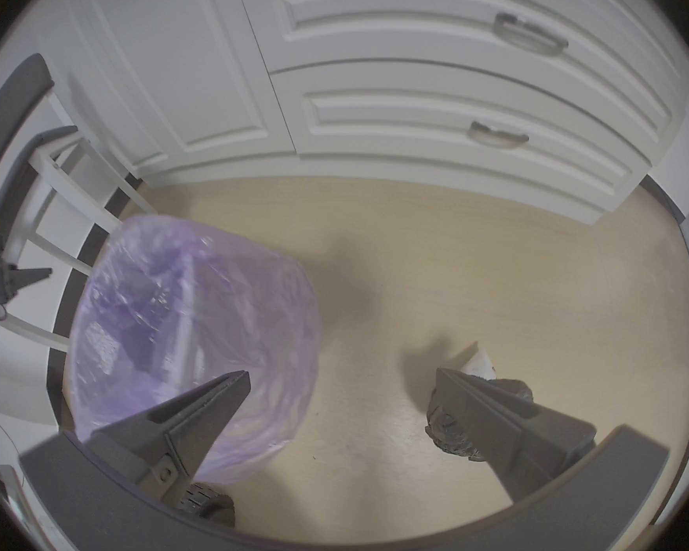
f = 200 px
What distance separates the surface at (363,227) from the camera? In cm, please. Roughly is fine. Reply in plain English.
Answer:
Measured from the camera, the surface at (363,227) is 40 cm away.
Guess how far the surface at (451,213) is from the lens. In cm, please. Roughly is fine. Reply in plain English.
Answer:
The camera sees the surface at (451,213) at a depth of 39 cm.
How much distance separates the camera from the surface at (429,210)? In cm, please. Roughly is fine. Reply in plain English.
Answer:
The camera is separated from the surface at (429,210) by 40 cm.
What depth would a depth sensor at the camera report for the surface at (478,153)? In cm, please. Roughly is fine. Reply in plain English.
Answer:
From the viewpoint of this photo, the surface at (478,153) is 31 cm away.
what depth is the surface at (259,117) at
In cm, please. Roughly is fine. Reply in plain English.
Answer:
By my estimate, the surface at (259,117) is 33 cm from the camera.
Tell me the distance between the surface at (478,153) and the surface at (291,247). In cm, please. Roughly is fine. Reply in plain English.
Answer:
The estimated distance from the surface at (291,247) to the surface at (478,153) is 41 cm.
